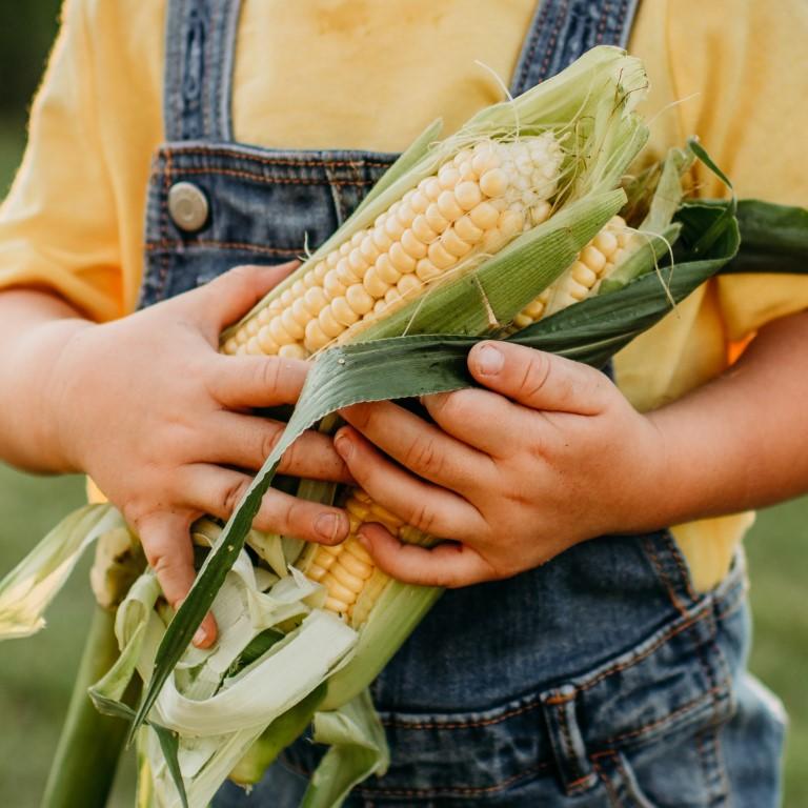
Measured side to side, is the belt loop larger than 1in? Nope.
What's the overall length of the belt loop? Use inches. 1.6
